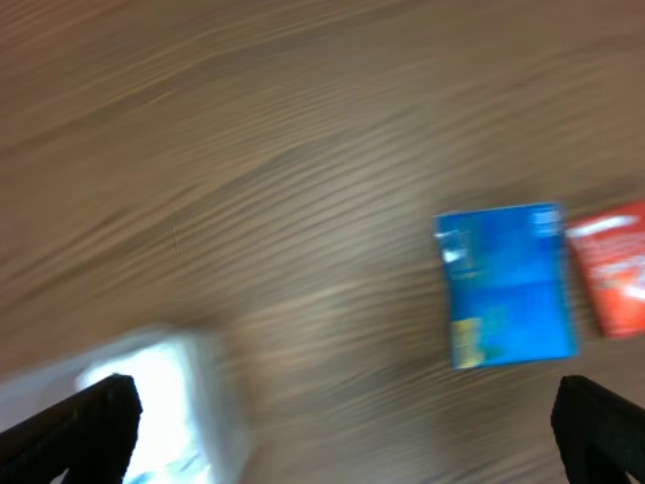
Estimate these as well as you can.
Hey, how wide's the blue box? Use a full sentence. The real width of the blue box is roughly 0.08 metres.
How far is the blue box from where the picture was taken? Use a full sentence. In camera coordinates, the blue box has a depth of 0.31 metres.
